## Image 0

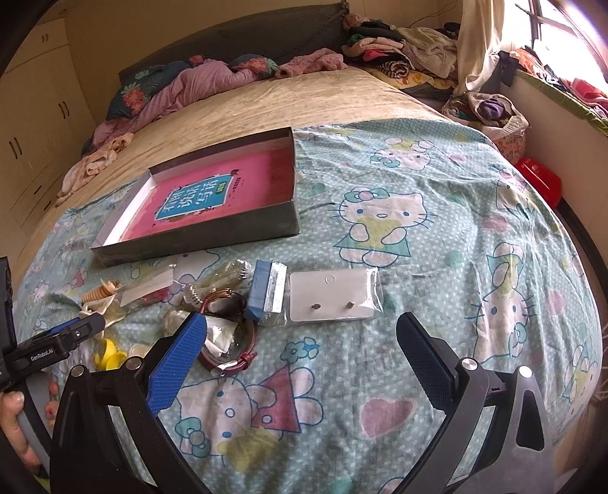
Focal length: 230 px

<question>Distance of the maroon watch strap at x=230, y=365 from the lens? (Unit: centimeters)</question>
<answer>14.0 cm</answer>
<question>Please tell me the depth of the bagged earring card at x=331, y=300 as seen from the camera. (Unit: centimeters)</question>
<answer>17.4 cm</answer>
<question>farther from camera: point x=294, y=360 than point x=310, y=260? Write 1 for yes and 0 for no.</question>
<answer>0</answer>
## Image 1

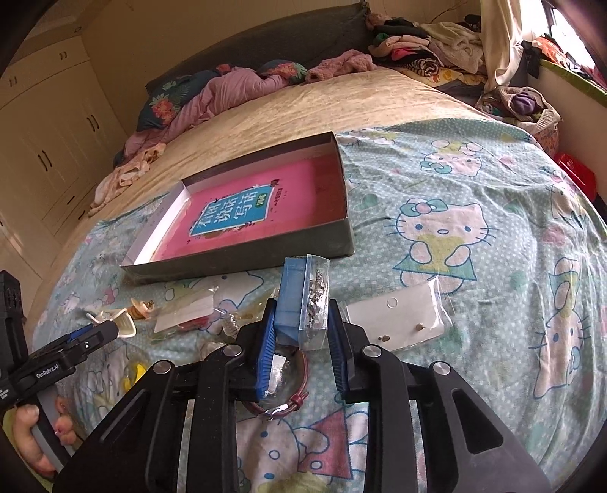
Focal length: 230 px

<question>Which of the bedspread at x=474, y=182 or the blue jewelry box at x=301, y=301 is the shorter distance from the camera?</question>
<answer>the blue jewelry box</answer>
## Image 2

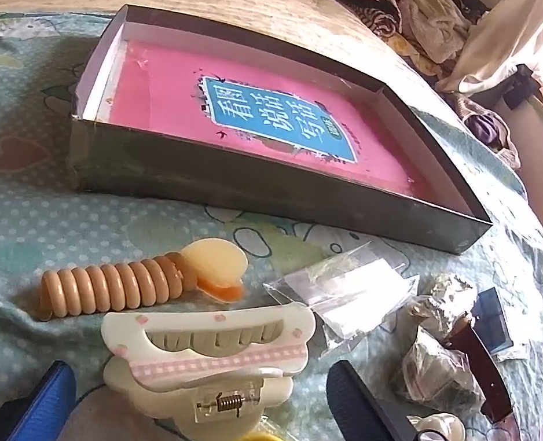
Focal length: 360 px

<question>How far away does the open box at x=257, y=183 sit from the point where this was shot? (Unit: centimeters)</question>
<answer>17.4 cm</answer>
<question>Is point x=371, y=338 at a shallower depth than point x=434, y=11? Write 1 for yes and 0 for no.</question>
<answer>1</answer>
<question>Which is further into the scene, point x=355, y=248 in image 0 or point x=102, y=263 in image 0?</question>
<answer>point x=102, y=263 in image 0</answer>
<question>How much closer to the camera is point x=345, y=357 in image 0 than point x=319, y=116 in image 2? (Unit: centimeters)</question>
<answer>16.1 cm</answer>
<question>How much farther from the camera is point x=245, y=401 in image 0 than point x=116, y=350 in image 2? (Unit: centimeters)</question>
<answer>4.5 cm</answer>
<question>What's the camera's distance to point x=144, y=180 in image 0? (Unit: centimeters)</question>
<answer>36.8 cm</answer>
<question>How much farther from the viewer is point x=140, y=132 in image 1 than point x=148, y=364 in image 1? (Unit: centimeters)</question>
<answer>89.7 cm</answer>
